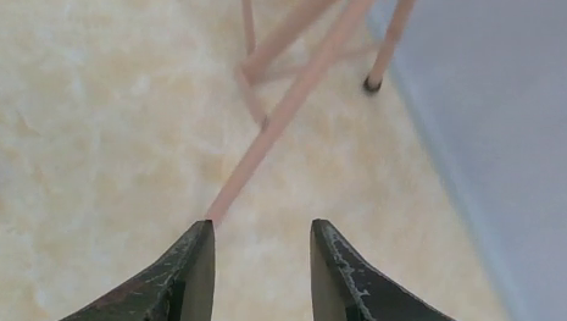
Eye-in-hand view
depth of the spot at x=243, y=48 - 553 mm
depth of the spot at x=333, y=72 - 600 mm
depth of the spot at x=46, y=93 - 452 mm
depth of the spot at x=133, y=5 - 509 mm
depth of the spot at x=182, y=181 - 487 mm
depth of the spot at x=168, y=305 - 85 mm
